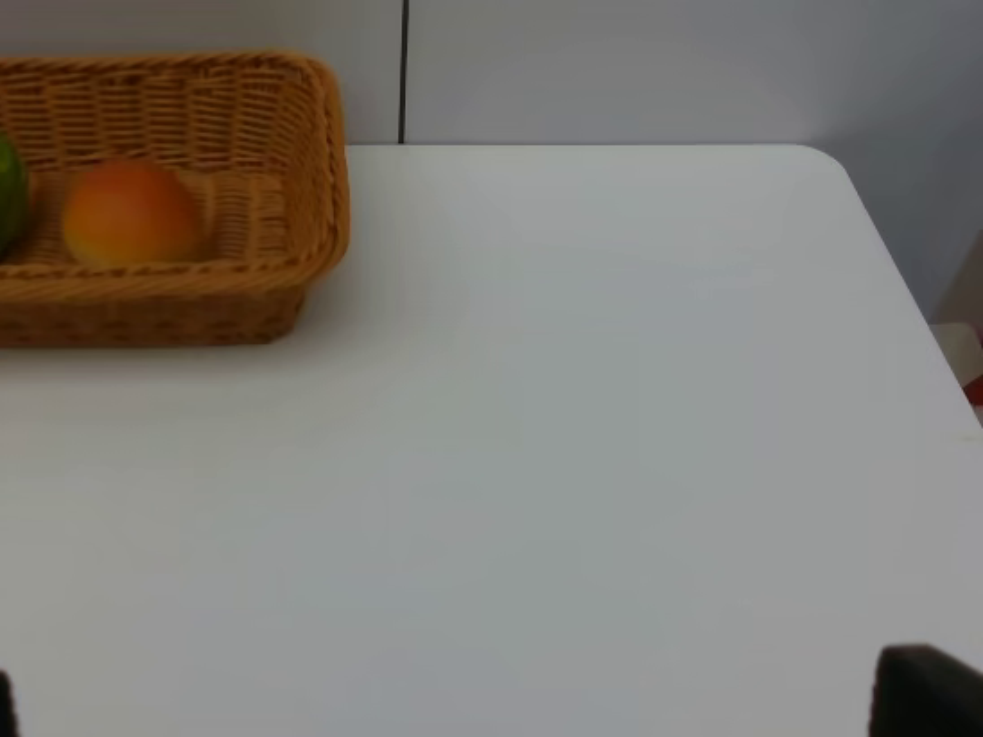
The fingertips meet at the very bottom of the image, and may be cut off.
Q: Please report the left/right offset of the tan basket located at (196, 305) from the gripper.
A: left by 10.1 cm
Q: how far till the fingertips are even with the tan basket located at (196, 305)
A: 39.1 cm
